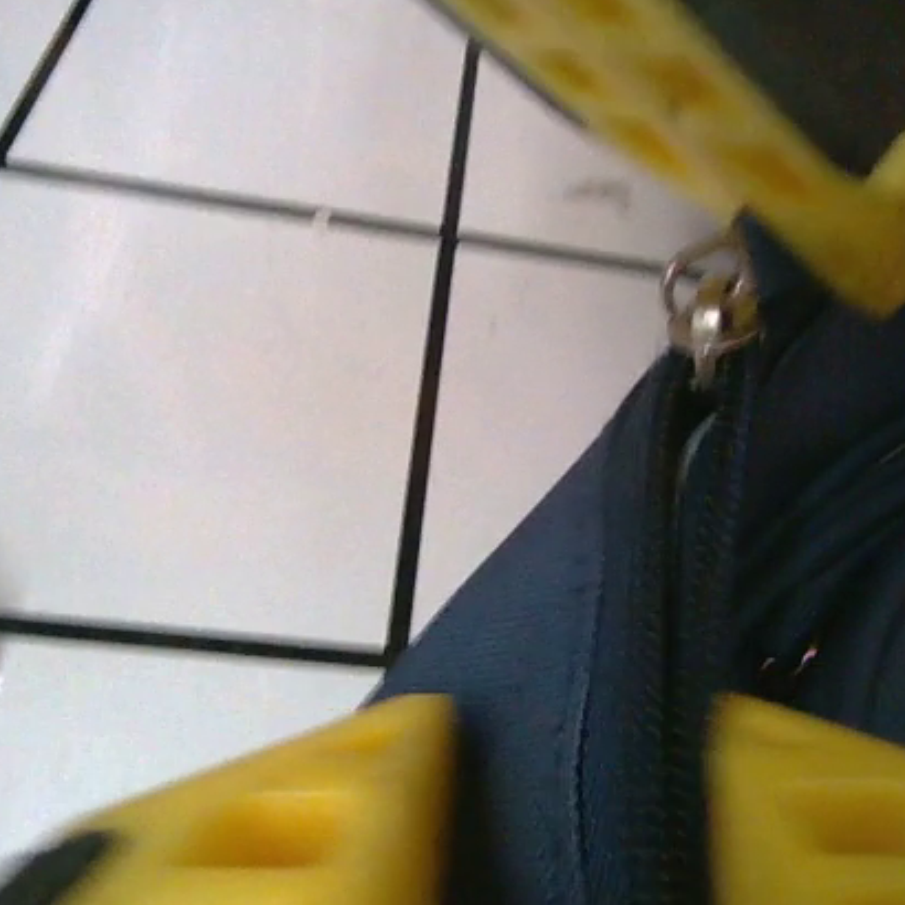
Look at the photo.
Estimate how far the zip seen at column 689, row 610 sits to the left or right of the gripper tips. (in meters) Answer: Right: 0.013 meters.
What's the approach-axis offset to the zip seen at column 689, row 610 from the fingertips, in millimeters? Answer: 6 millimeters.
